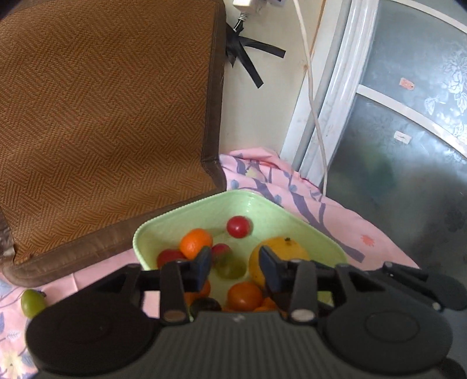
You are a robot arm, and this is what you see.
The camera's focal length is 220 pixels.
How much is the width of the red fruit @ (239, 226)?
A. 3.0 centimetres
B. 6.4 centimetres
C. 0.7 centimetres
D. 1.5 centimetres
A
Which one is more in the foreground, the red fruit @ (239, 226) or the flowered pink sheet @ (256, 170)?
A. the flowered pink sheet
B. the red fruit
B
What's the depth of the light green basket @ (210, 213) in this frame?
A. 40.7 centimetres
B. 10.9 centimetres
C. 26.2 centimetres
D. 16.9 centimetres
C
